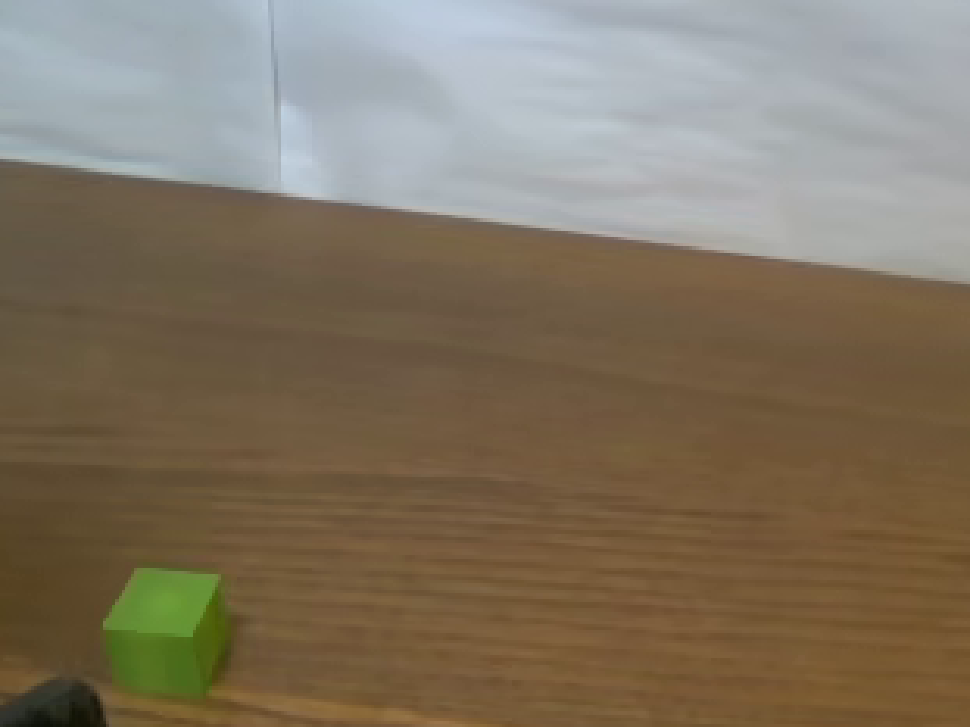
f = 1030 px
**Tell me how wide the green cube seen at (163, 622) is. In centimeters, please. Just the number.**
3.4

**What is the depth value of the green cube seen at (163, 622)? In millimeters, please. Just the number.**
302

